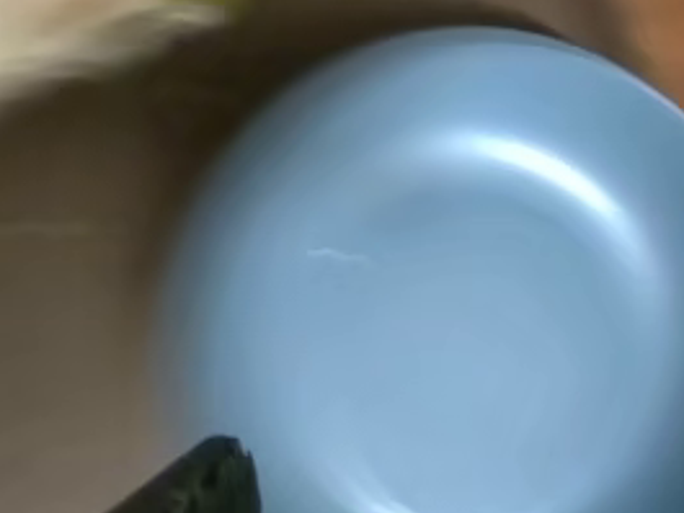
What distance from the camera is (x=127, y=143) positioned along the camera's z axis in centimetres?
27.5

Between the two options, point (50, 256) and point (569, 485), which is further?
point (569, 485)

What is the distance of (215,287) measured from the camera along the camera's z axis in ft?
0.901

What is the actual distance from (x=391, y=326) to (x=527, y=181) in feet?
0.238

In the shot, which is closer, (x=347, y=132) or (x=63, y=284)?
(x=63, y=284)

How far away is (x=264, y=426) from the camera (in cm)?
27.2

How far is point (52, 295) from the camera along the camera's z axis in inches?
10.44

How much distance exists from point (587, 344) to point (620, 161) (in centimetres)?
6.7

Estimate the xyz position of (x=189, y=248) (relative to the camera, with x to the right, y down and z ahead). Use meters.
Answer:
(-0.046, -0.003, 0.275)

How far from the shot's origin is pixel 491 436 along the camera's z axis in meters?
0.287

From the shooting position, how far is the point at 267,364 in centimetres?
27.5

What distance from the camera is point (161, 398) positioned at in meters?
0.268

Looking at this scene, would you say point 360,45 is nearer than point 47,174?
No

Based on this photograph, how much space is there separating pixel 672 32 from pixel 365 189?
15.0 centimetres

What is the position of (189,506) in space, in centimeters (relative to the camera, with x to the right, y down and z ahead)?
(-1.5, 2.5, 9.2)

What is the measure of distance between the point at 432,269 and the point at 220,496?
7.70 inches

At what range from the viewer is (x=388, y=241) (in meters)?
0.287

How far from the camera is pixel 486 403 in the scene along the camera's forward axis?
28.8cm

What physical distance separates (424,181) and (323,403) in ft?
0.269

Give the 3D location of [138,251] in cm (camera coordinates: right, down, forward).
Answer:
(-6.1, -0.2, 27.2)

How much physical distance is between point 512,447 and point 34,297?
6.23 inches
